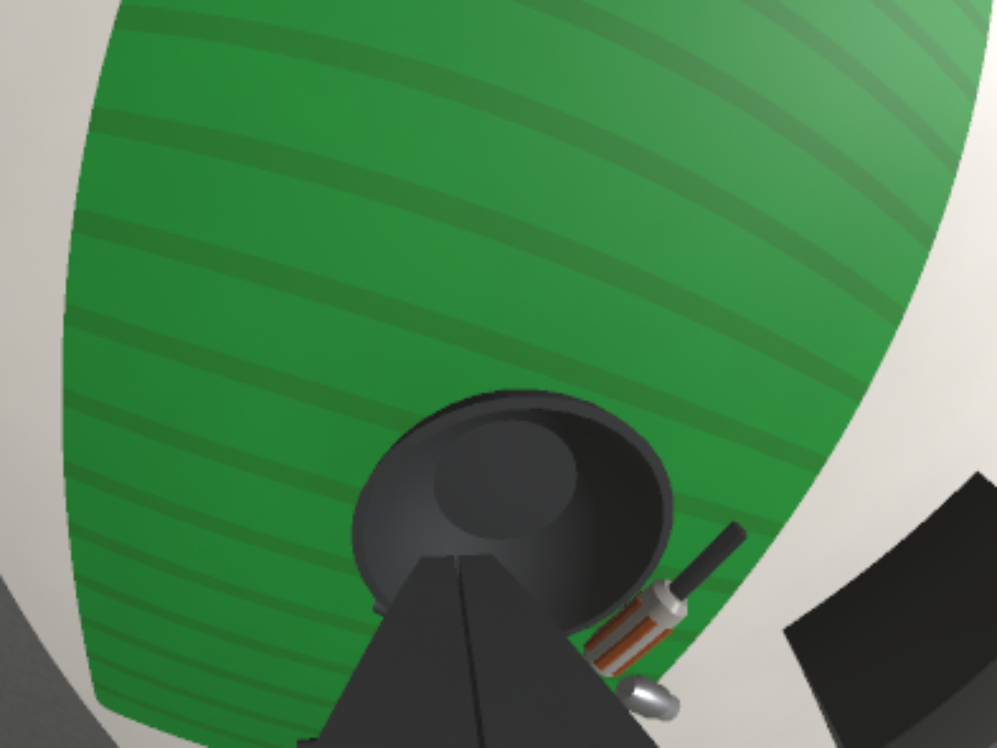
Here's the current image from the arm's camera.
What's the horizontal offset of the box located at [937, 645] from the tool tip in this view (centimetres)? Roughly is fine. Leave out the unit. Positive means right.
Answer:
20
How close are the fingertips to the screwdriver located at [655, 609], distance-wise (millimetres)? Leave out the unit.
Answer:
100
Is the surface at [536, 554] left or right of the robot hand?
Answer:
right
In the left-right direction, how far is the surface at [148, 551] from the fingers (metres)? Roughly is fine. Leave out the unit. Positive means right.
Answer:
-0.11
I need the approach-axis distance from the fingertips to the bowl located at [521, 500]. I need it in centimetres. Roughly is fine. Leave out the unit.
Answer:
5
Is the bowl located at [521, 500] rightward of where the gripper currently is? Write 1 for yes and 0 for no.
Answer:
1
